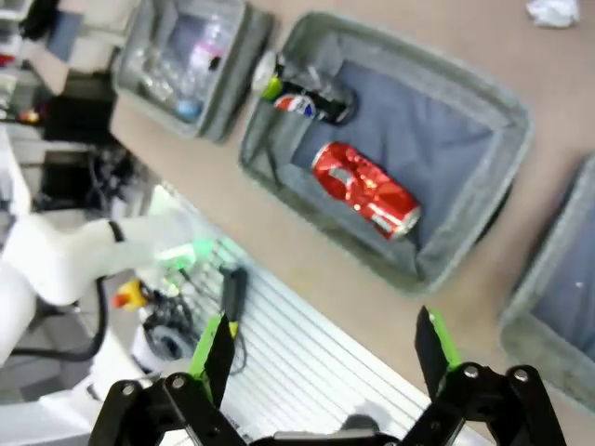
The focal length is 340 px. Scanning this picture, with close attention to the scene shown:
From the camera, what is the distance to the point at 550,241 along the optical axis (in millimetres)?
231

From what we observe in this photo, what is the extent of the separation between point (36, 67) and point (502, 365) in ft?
7.339

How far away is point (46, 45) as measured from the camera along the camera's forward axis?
1.275 m

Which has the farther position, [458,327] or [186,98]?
[186,98]

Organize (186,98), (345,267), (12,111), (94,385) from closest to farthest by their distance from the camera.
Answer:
(345,267) < (186,98) < (94,385) < (12,111)

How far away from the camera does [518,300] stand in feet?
0.826

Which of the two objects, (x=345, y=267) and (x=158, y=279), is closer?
(x=345, y=267)

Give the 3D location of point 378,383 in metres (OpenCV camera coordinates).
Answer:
(0.155, 0.285, 0.578)

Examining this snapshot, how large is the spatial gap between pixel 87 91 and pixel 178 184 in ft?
4.482

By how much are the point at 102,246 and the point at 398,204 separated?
1.759ft

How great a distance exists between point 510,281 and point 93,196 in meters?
2.729

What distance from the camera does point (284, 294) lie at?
663mm

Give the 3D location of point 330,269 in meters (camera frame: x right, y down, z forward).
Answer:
(0.047, 0.053, 0.447)

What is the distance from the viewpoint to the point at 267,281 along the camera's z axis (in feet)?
2.237

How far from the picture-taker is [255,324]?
0.711 meters

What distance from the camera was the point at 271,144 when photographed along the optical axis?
0.444 meters

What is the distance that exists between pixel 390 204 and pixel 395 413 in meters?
0.443

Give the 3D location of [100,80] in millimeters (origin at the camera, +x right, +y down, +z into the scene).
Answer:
(-1207, -929, 1736)

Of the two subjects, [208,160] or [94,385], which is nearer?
[208,160]

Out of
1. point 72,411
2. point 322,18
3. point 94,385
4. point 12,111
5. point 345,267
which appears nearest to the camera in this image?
point 322,18

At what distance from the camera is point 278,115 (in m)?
0.427

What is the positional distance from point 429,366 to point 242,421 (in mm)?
823

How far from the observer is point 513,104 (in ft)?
0.824
